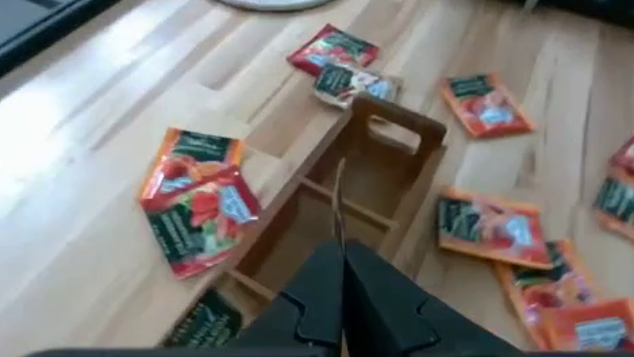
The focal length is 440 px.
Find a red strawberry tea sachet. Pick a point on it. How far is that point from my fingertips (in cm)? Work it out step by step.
Where the fingertips would meet: pixel (347, 263), depth ≈ 11.0 cm
Red strawberry tea sachet: pixel (200, 218), depth ≈ 30.9 cm
Ahead = object depth − fingertip depth = 30.9 − 11.0 = 19.9 cm
Right of the fingertips ≈ -8.5 cm
Down from the fingertips ≈ 0.3 cm
Straight-line distance = √(ahead² + right² + down²) = √(19.9² + (-8.5)² + 0.3²) = 21.6 cm
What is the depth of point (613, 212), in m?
0.335
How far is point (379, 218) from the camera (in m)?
0.268
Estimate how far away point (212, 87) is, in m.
0.410
